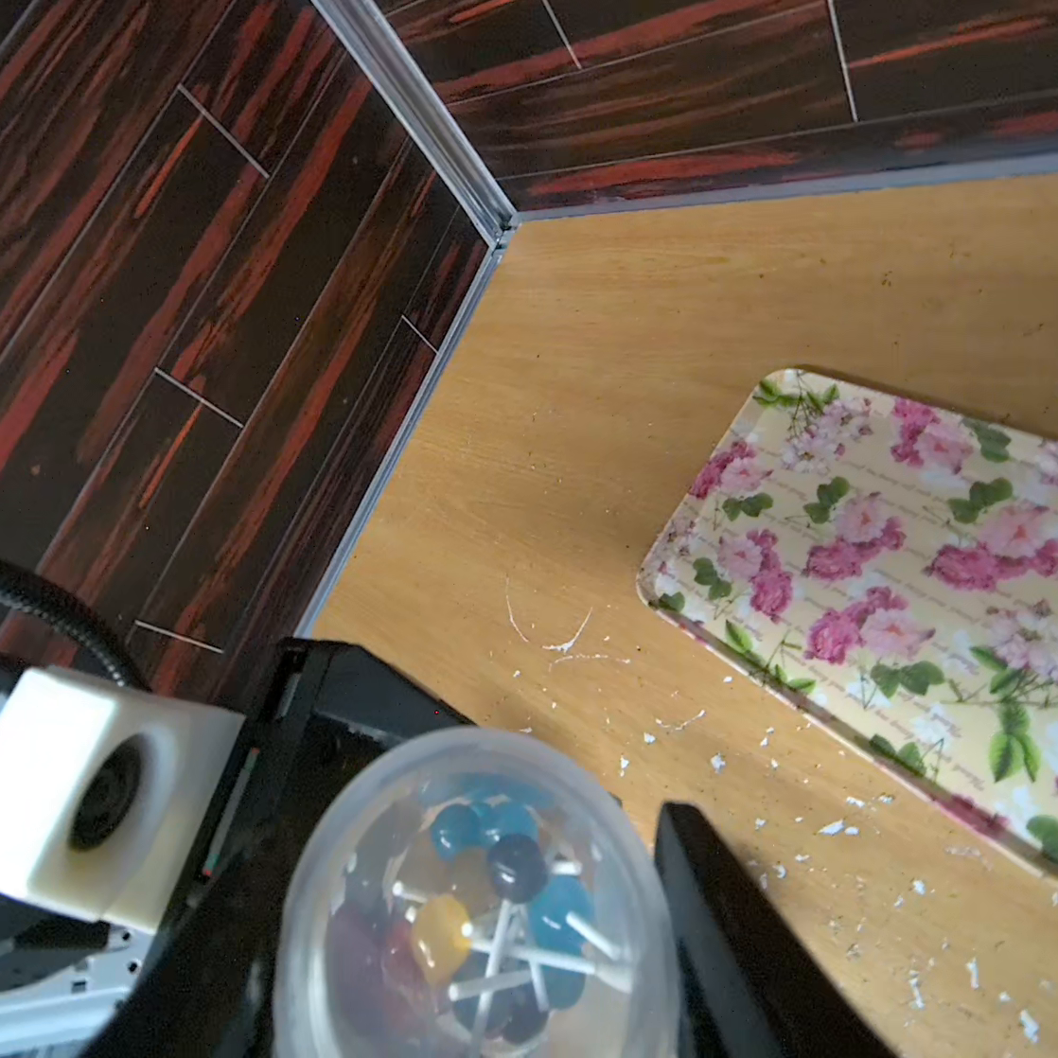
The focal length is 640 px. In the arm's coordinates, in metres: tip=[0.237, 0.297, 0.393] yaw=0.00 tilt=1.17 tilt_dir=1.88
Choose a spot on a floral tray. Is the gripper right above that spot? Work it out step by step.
Floral tray: at (967, 610)
Where the gripper would land: (867, 933)
Offset right in the picture ≈ 0.104 m
Offset up in the picture ≈ 0.151 m
Picture right, in the arm's axes = (cos(yaw), sin(yaw)) = (cos(0.00), sin(0.00)) = (1.000, 0.000)
Picture up, in the arm's axes = (-sin(yaw), cos(yaw)) = (0.000, 1.000)
Move = offset right * picture right + offset up * picture up = 0.104 * (1.000, 0.000) + 0.151 * (0.000, 1.000) = (0.104, 0.151) m
Goal = tip + move = (0.237, 0.297) + (0.104, 0.151) = (0.341, 0.448) m
Length of the move = sqrt(0.104^2 + 0.151^2) = 0.183 m
Lined up (within 0.02 m)? 0.183 >= 0.02, so no
